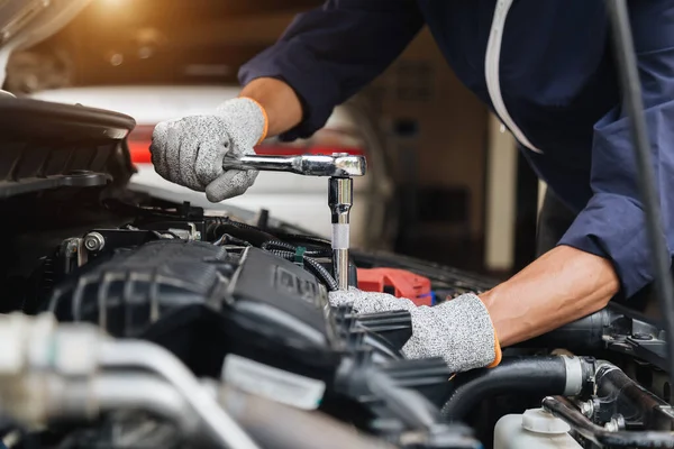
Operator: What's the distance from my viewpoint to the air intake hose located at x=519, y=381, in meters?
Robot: 1.417 meters
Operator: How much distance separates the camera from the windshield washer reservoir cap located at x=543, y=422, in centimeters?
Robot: 135.1 centimeters
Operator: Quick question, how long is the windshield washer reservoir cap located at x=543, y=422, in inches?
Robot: 2.3 inches
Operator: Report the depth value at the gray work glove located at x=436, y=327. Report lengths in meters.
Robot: 1.350 meters
